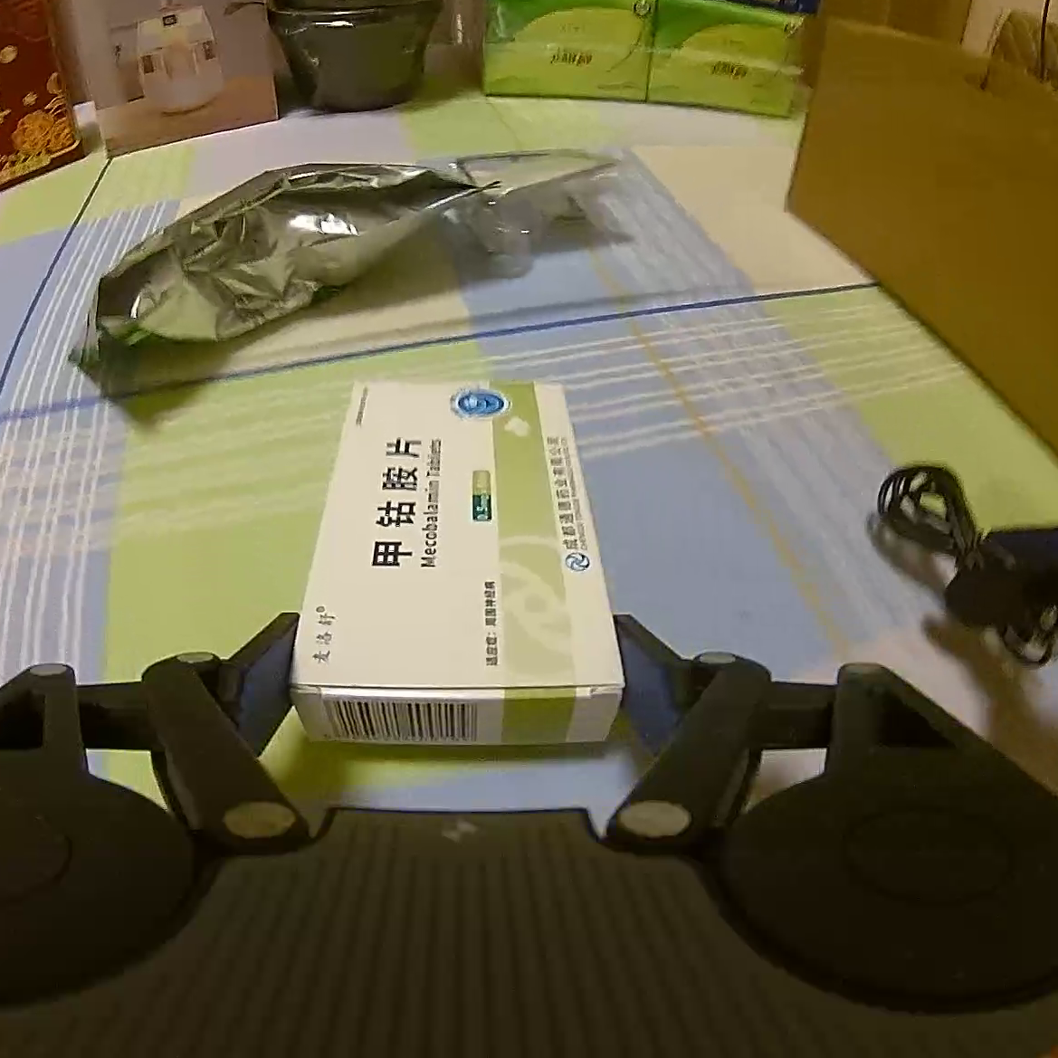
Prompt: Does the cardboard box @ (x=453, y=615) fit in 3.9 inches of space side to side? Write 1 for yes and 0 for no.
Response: 1

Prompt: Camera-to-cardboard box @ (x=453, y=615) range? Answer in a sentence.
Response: The cardboard box @ (x=453, y=615) lies at roughly 5.4 inches from the camera.

